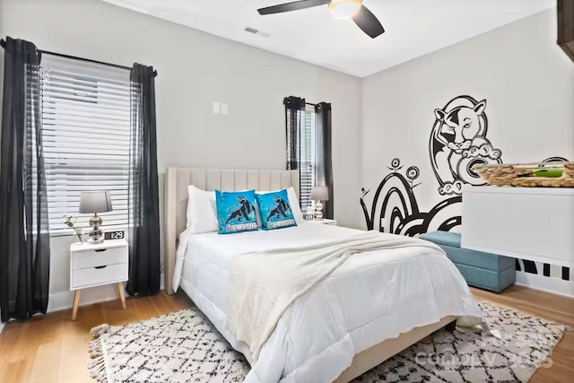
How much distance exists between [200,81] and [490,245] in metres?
3.30

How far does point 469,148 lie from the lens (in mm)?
3668

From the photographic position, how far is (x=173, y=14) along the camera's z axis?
10.3 feet

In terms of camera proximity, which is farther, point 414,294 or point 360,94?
point 360,94

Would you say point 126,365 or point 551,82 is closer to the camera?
point 126,365

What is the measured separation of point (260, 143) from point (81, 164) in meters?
1.98

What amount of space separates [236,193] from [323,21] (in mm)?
2076

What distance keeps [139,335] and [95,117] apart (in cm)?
200

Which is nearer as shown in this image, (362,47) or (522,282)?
(522,282)

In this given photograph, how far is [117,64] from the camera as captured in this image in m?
2.96

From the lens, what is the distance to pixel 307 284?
5.08ft

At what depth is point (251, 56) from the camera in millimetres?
3871

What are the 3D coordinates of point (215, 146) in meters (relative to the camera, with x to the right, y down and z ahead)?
(-0.84, -0.53, 3.58)

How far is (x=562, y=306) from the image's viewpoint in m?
2.77

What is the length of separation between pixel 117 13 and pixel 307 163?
2.79 metres

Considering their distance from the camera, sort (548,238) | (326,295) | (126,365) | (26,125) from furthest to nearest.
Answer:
1. (26,125)
2. (126,365)
3. (326,295)
4. (548,238)

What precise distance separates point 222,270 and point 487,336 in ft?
6.54

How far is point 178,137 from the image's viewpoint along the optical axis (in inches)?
130

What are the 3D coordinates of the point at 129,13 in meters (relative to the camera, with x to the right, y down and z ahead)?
(-1.58, -1.78, 3.03)

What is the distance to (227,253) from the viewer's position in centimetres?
214

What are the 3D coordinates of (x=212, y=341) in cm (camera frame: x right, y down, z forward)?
(-54, 107, 216)

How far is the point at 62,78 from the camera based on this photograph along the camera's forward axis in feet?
8.84

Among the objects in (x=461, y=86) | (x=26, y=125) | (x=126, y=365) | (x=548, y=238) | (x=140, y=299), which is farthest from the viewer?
(x=461, y=86)
